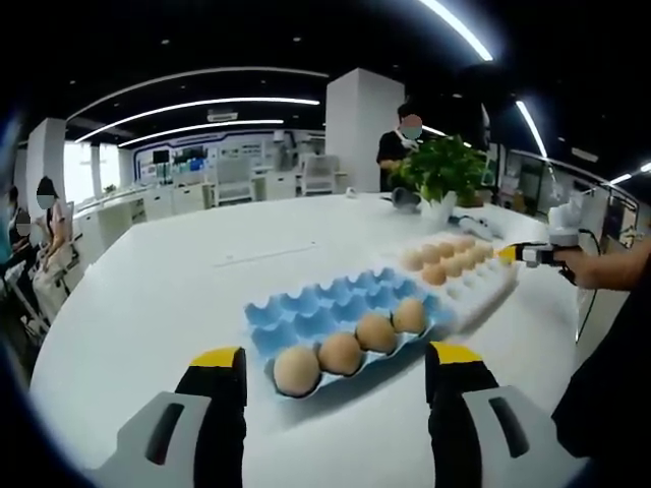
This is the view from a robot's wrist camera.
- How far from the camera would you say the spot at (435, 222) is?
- 0.748m
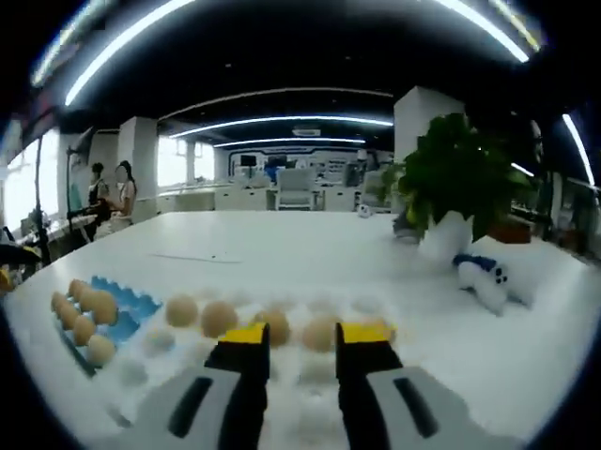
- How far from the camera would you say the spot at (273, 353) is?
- 0.146m
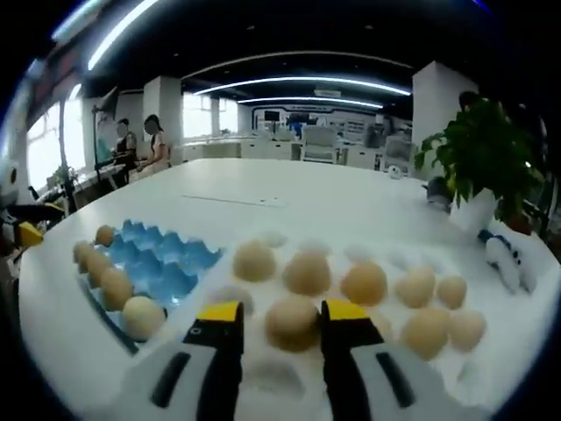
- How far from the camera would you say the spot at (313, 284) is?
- 0.144m
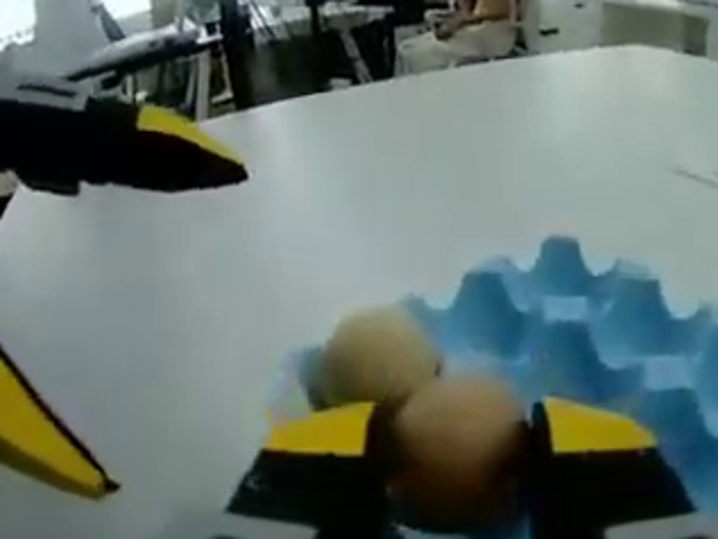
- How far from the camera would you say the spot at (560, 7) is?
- 2.656m
